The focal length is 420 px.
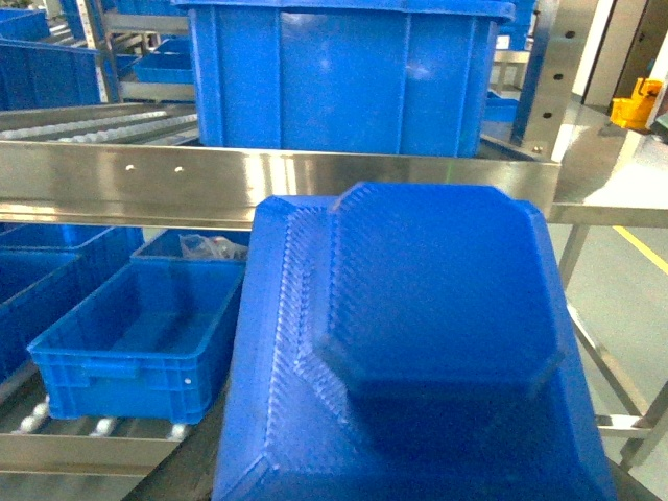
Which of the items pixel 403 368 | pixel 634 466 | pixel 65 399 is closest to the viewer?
pixel 403 368

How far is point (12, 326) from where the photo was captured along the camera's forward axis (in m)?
0.926

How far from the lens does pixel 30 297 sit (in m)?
0.986

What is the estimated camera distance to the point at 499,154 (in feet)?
1.850

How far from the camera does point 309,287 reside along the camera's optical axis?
0.221 feet

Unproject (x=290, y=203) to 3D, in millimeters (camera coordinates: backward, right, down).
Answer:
(-85, -11, -12)

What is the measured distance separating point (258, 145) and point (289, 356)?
1.488 feet

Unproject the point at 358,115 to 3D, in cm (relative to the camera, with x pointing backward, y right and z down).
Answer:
(-47.4, 1.5, -16.4)

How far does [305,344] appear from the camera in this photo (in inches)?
2.83

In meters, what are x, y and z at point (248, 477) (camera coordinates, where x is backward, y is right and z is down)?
(-0.063, -0.014, 0.033)

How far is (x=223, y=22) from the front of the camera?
43.7cm

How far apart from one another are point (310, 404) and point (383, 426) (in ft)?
0.039

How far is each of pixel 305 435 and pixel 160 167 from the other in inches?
19.36

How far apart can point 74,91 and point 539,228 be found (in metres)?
1.489

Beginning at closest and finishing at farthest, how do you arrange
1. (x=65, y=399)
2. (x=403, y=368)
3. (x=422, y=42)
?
(x=403, y=368), (x=422, y=42), (x=65, y=399)

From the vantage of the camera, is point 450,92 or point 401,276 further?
point 450,92

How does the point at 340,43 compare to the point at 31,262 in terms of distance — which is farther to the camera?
the point at 31,262

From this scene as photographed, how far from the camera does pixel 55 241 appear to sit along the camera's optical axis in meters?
1.551

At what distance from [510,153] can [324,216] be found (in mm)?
556

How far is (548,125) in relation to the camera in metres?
0.589

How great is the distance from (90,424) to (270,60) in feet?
2.623

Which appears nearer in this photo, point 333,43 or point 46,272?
point 333,43

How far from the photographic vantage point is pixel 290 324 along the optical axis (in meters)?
0.074
